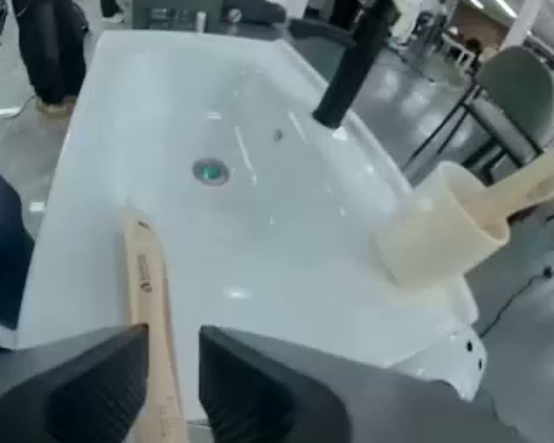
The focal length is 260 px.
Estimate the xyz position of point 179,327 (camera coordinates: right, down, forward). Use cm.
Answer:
(-6.0, 7.2, 15.7)

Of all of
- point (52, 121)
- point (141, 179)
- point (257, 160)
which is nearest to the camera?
point (141, 179)

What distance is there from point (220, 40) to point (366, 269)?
505 millimetres

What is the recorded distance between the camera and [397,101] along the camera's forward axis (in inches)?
82.51

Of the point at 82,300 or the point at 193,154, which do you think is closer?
the point at 82,300

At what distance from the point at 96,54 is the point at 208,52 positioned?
0.684 feet

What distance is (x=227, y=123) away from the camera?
1.049ft

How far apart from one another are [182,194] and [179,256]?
2.65 inches

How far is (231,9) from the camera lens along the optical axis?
195.6 cm

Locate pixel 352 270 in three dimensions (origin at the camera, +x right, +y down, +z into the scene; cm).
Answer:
(6.9, 4.5, 24.9)

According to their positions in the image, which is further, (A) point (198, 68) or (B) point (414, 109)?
(B) point (414, 109)

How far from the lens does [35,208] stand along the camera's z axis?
2.498ft

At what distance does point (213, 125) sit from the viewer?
0.308 m

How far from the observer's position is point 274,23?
2327 mm

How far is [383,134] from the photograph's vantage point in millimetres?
1602

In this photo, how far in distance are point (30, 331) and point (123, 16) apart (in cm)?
313.1

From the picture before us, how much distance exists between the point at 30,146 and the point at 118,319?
139.0 centimetres

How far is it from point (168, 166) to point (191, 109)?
0.380 feet

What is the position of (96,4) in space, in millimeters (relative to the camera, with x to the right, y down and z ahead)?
(-1922, -2650, 1951)

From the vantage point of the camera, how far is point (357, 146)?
14.67 inches

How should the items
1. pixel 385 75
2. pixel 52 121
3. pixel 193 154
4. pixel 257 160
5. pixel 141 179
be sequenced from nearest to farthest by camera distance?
1. pixel 141 179
2. pixel 193 154
3. pixel 257 160
4. pixel 52 121
5. pixel 385 75

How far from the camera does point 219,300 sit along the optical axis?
181 millimetres

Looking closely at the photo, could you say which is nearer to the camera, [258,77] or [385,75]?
[258,77]
